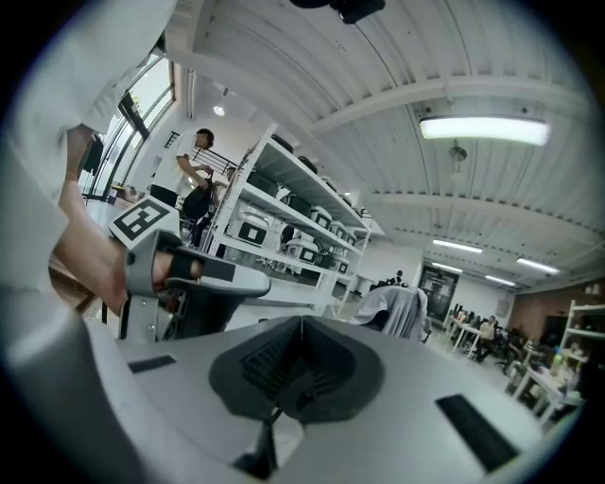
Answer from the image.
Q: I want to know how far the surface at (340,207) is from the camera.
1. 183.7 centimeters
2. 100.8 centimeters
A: 1. 183.7 centimeters
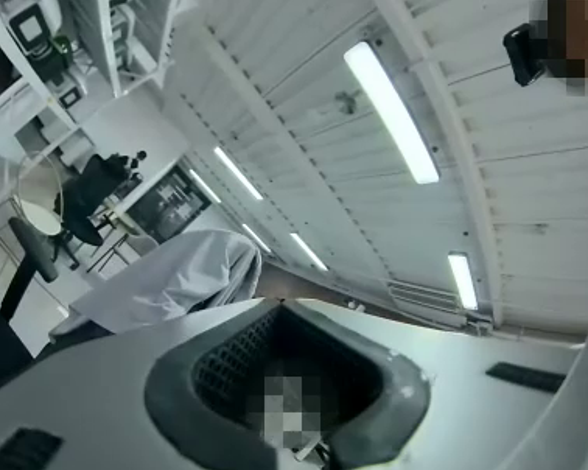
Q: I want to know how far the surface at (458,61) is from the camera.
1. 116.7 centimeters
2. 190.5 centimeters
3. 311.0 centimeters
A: 1. 116.7 centimeters
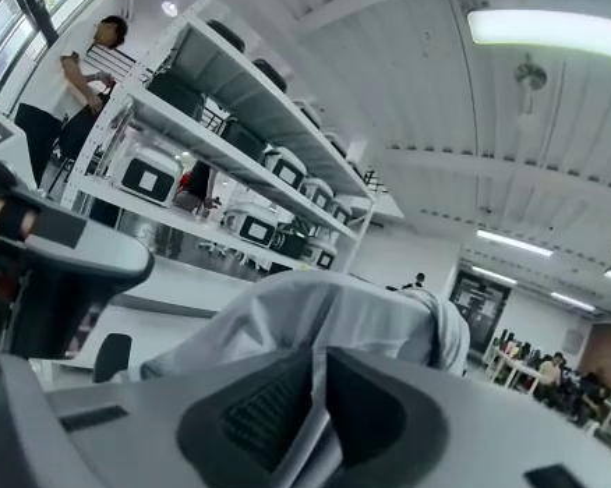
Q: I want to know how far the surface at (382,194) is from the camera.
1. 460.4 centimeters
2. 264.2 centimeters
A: 1. 460.4 centimeters
